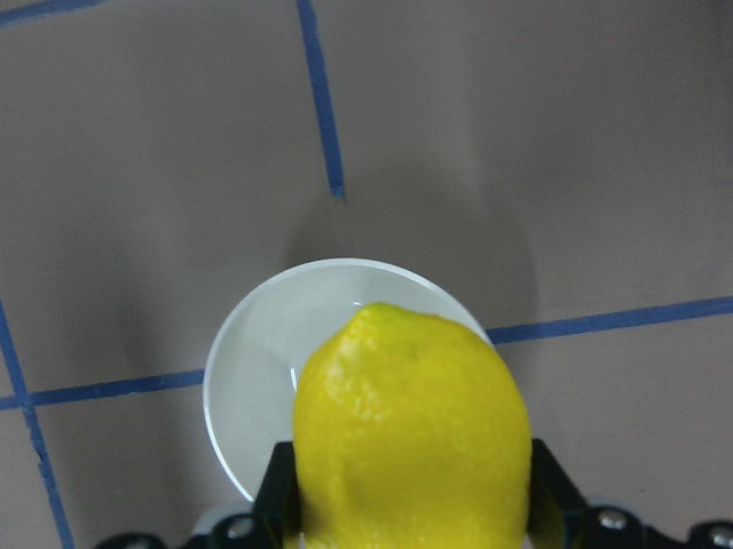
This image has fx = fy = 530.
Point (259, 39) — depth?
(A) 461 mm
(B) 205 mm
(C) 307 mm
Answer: (C) 307 mm
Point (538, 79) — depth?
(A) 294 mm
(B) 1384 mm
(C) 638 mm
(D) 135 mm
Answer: (A) 294 mm
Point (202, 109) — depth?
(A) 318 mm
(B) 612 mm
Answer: (A) 318 mm
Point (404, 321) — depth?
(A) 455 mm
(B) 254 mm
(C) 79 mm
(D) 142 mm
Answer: (D) 142 mm
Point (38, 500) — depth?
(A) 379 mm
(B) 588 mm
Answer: (A) 379 mm
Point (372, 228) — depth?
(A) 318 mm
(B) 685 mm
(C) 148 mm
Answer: (A) 318 mm
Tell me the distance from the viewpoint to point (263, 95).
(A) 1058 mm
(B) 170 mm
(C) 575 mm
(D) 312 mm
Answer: (D) 312 mm
